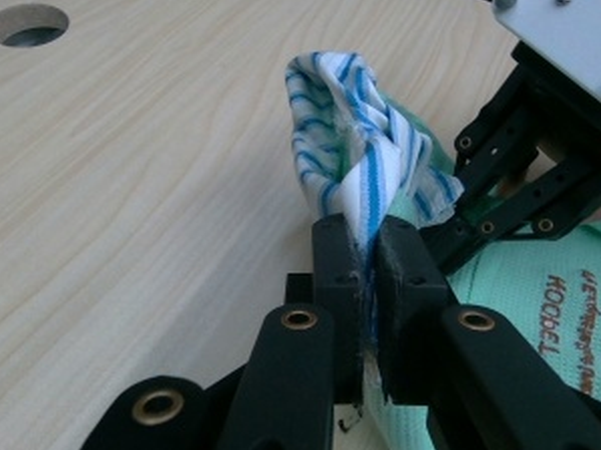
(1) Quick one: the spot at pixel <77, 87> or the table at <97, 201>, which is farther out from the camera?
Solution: the spot at pixel <77, 87>
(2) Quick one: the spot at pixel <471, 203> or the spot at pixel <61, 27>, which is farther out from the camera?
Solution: the spot at pixel <61, 27>
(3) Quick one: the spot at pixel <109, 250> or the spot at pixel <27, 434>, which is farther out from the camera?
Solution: the spot at pixel <109, 250>
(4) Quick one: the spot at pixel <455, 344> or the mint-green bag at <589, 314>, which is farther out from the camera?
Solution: the mint-green bag at <589, 314>
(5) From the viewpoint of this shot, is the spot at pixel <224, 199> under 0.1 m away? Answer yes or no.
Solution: no
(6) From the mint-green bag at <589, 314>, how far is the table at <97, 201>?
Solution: 0.253 m
